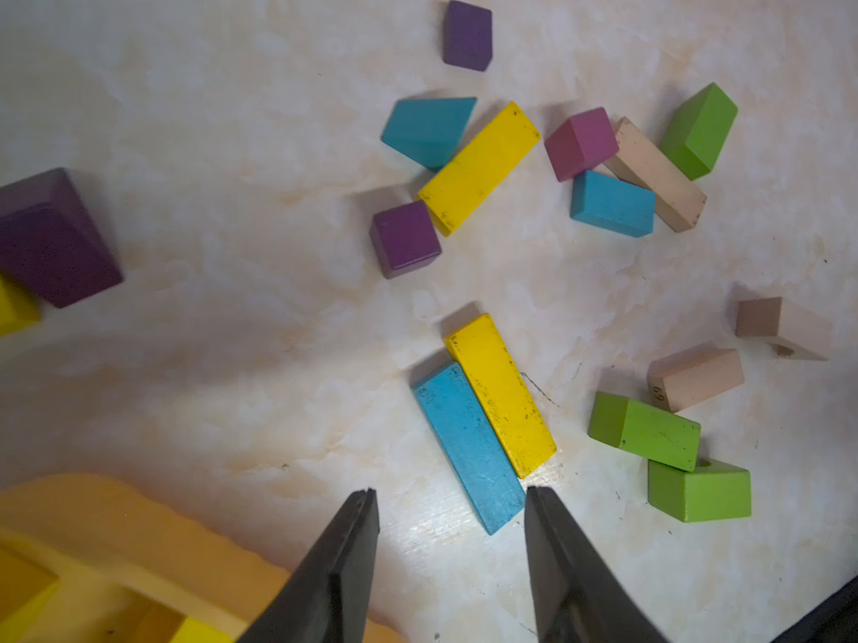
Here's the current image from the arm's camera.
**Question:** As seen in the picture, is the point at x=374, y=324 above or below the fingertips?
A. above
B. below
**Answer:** A

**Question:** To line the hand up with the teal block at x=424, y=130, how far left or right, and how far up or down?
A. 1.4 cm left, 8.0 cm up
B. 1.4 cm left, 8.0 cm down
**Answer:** A

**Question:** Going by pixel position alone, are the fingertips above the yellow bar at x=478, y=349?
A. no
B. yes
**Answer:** A

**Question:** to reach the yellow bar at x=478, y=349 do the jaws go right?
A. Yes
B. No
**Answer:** A

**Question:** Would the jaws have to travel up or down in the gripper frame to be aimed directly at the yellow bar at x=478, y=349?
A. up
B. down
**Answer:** B

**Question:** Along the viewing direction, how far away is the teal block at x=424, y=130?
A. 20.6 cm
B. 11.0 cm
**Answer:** A

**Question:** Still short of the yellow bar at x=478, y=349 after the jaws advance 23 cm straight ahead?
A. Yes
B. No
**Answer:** B

